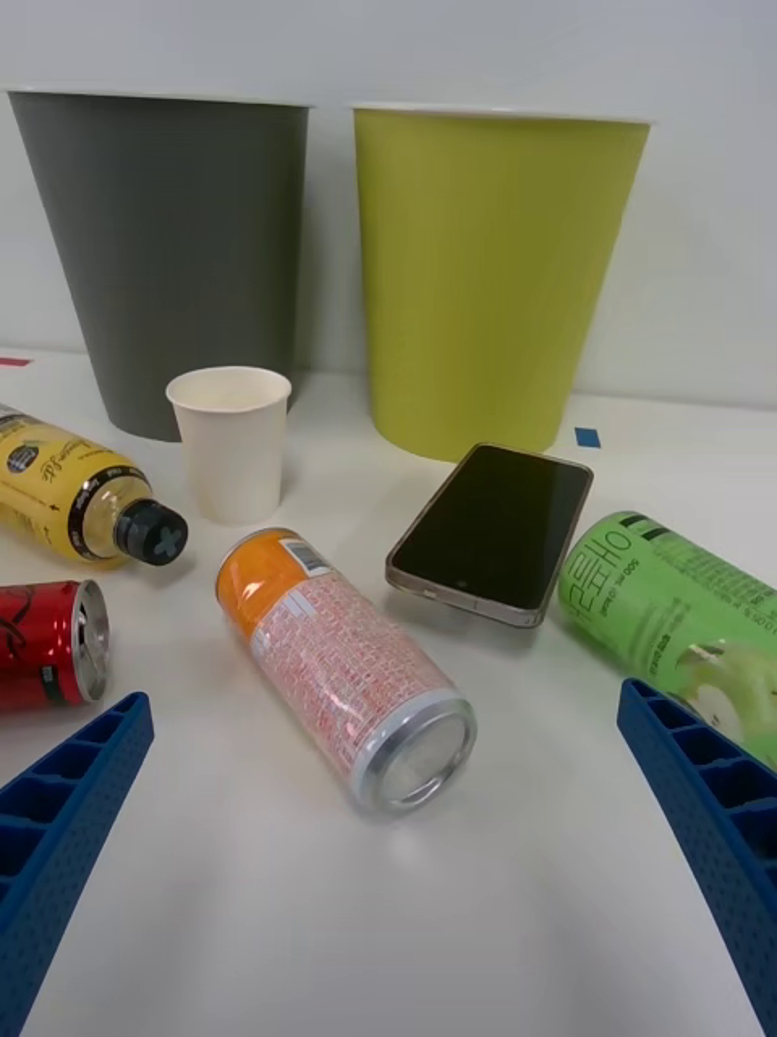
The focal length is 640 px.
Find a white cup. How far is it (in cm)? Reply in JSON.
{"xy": [233, 433], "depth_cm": 35.4}
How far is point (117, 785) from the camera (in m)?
0.122
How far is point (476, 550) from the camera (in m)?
0.319
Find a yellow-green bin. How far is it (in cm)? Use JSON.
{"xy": [484, 271], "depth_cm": 39.9}
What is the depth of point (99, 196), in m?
0.389
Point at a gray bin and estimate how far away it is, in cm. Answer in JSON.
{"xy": [162, 238], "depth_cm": 40.7}
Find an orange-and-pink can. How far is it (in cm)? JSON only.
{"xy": [371, 700], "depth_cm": 22.2}
